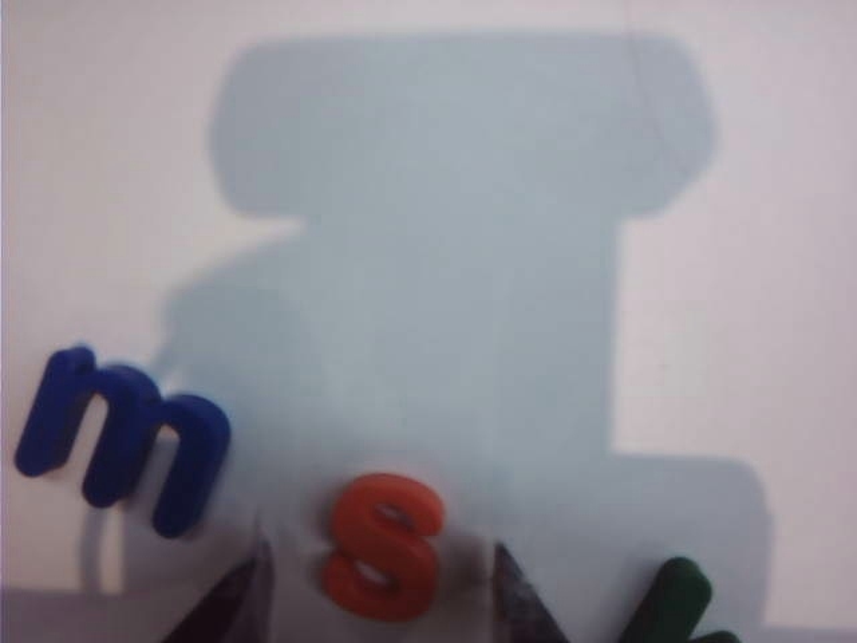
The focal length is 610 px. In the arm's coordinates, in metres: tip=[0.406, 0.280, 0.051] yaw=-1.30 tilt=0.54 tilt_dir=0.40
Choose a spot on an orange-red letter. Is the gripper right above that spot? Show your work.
Orange-red letter: pixel (384, 509)
Where the gripper would land: (385, 542)
Error right in the image ≈ -0.001 m
Error up in the image ≈ 0.004 m
Image right, in the arm's axes = (cos(yaw), sin(yaw)) = (cos(-1.30), sin(-1.30)) = (0.267, -0.964)
Image up, in the arm's axes = (-sin(yaw), cos(yaw)) = (0.964, 0.267)
Move = error right * image right + error up * image up = -0.001 * (0.267, -0.964) + 0.004 * (0.964, 0.267) = (0.004, 0.002) m
Goal = tip + move = (0.406, 0.280) + (0.004, 0.002) = (0.410, 0.282) m
Length of the move = sqrt(0.004^2 + 0.002^2) = 0.004 m
Lined up (within 0.02 m)? 0.004 < 0.02, so yes
